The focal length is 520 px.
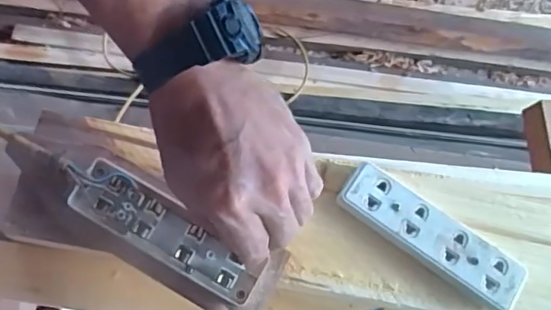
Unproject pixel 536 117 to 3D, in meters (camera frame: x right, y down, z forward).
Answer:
(0.302, -0.044, 0.635)

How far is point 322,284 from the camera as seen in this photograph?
386 mm

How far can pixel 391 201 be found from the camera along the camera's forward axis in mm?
401

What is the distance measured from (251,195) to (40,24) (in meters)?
1.40

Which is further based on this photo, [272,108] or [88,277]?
[88,277]

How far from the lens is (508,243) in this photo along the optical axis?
41.5 cm

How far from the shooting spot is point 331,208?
0.41 metres

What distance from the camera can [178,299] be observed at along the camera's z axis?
405 mm

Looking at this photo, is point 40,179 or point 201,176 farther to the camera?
point 40,179

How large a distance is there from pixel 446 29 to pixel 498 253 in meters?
1.22

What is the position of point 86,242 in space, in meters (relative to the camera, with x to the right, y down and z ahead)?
(-0.137, 0.064, 0.366)

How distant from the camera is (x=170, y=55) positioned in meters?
0.29

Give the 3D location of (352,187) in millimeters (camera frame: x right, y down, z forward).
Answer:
(58, 25, 401)

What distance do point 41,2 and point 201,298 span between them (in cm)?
134.4

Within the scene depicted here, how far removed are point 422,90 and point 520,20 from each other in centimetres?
39.5

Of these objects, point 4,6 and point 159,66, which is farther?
point 4,6

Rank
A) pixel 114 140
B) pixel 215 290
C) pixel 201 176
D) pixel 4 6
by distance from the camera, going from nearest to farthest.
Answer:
pixel 201 176 → pixel 215 290 → pixel 114 140 → pixel 4 6

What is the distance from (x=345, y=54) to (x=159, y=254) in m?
1.26

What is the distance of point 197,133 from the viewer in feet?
0.92

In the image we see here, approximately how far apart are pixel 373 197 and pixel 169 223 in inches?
6.09

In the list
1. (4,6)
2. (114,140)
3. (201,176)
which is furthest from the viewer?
(4,6)

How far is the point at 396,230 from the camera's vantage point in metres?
0.40

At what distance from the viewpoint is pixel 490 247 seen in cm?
40.2
